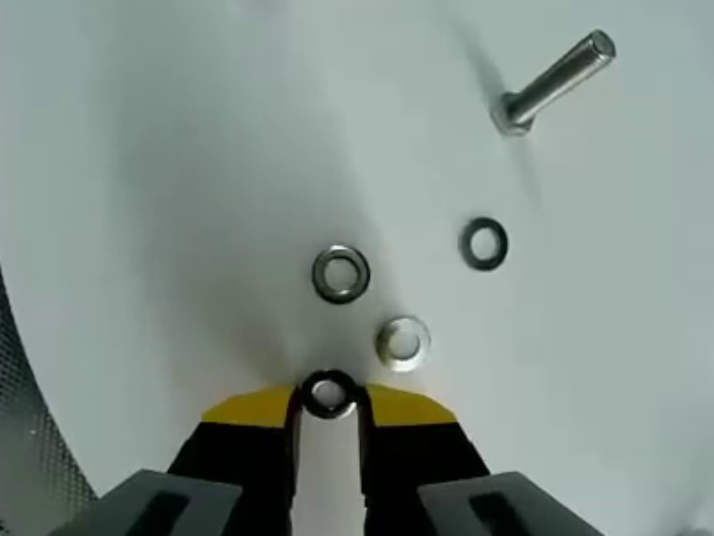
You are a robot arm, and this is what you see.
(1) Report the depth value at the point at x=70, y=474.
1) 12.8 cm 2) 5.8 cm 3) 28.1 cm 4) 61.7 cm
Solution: 1
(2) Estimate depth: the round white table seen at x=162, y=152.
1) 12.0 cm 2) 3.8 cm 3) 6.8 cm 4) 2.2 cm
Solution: 1
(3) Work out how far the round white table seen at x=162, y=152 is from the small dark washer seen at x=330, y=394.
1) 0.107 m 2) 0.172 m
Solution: 1
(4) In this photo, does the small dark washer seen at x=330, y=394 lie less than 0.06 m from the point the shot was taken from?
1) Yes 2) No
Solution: 2
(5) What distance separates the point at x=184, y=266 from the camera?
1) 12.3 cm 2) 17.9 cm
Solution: 1
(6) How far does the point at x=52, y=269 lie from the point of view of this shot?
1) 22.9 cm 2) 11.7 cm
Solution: 2
